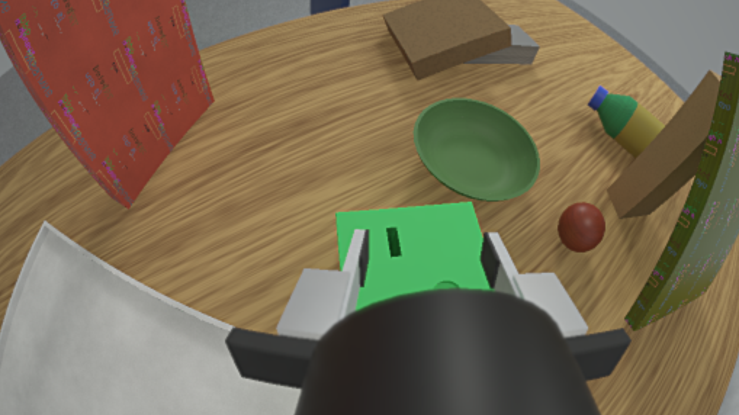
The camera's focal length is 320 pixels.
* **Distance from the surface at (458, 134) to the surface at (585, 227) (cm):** 13.6
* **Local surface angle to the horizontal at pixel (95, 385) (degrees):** 0
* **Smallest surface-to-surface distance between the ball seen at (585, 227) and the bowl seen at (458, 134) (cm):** 3.3
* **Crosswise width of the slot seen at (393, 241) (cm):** 0.6
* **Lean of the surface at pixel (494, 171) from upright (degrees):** 89
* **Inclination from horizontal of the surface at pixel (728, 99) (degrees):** 90
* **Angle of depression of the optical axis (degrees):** 60
